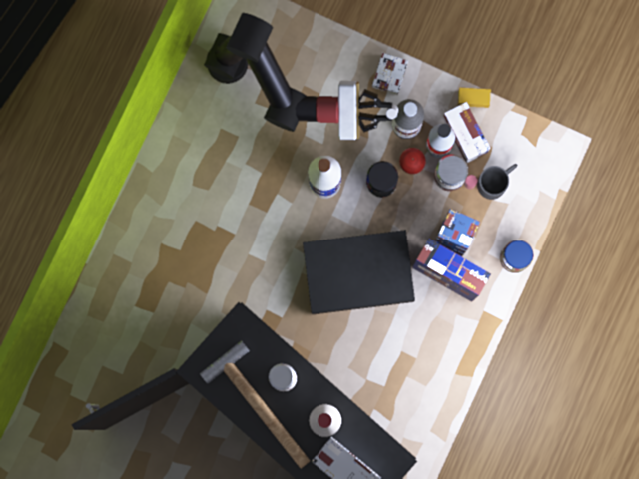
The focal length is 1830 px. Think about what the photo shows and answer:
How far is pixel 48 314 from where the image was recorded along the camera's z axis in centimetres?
420.0

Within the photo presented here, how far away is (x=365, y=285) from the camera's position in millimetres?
4299

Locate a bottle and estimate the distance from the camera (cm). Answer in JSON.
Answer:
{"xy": [408, 119], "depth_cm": 421.5}

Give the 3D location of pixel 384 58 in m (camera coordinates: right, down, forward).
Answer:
(0.157, -0.436, 4.389)

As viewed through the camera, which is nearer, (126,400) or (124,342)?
(126,400)

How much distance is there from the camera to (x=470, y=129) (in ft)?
14.185

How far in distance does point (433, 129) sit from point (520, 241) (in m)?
0.333

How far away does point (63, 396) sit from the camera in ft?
14.236

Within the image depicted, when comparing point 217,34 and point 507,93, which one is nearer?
point 217,34

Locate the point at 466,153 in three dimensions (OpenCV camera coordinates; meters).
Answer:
(0.348, -0.204, 4.318)

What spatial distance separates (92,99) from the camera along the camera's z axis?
5160 mm

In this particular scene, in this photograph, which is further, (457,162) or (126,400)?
(457,162)

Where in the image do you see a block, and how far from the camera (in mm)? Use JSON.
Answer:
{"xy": [474, 97], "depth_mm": 4367}

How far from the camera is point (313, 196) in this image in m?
4.385

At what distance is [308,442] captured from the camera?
3.807 meters

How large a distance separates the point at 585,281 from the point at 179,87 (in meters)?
1.369

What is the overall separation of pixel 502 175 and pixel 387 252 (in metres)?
0.339

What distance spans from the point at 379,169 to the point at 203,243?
1.527 ft

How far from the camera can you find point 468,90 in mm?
4368
